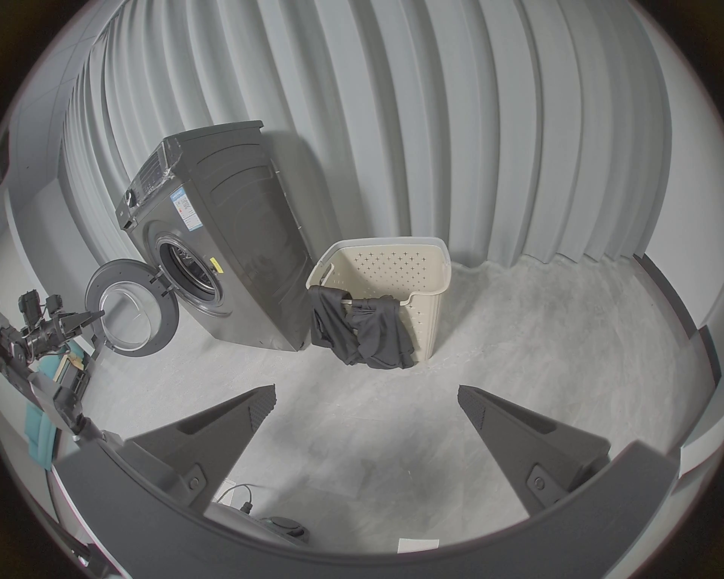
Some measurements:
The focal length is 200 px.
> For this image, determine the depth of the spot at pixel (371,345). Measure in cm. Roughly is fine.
approx. 52 cm
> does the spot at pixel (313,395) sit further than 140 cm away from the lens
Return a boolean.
false
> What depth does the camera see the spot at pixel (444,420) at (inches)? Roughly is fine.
approx. 19 in
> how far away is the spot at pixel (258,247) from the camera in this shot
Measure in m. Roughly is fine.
approx. 0.58 m
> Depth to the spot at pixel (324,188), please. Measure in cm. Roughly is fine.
approx. 76 cm
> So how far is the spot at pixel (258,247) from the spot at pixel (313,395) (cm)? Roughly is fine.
approx. 55 cm
